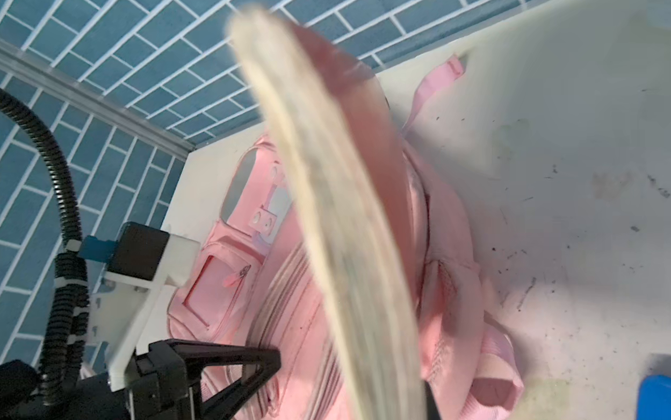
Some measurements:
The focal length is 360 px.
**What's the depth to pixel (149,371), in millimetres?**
232 mm

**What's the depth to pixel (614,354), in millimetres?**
223 mm

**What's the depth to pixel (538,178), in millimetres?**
300 mm

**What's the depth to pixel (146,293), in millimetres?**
250 mm

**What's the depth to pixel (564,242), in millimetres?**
268 mm

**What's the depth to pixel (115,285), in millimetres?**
247 mm

